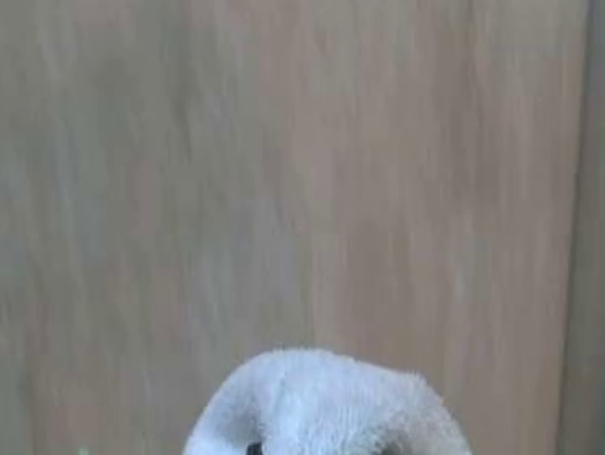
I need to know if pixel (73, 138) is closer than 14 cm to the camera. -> no
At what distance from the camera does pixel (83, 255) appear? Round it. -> 33 cm
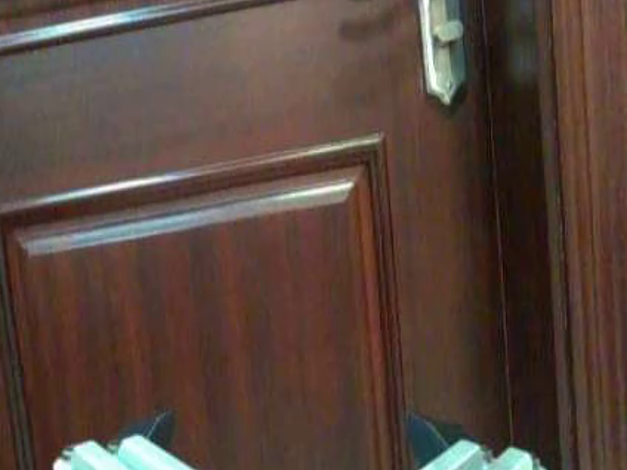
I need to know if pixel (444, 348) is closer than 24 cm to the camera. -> no
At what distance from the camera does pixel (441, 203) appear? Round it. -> 57 cm
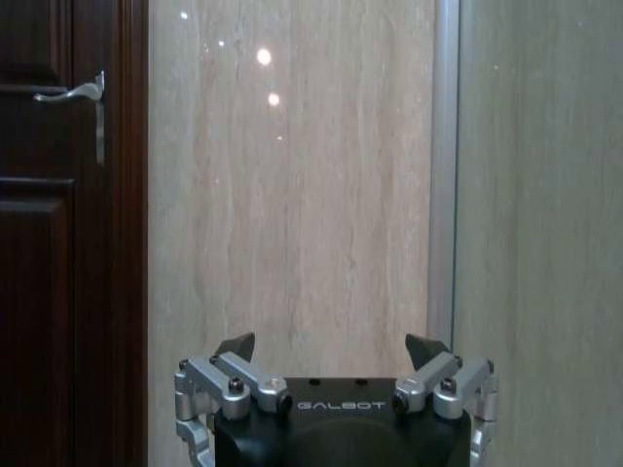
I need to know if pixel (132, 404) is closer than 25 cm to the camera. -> no
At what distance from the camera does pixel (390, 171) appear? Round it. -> 60 cm
